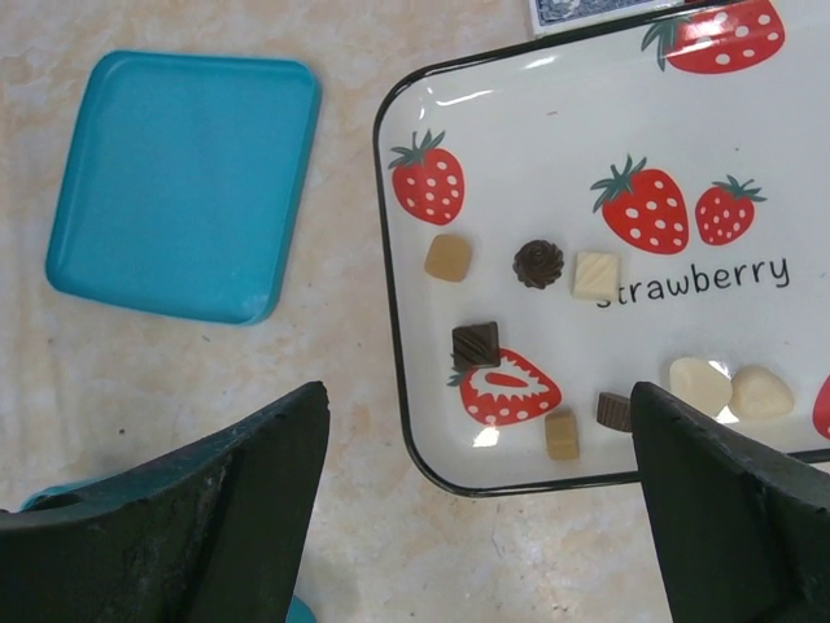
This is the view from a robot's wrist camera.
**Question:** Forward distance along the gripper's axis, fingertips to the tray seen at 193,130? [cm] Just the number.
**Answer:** 28.1

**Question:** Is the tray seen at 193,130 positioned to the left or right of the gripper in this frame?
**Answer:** left

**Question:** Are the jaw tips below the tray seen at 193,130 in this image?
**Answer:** yes

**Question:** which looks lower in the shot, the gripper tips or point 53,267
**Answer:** the gripper tips

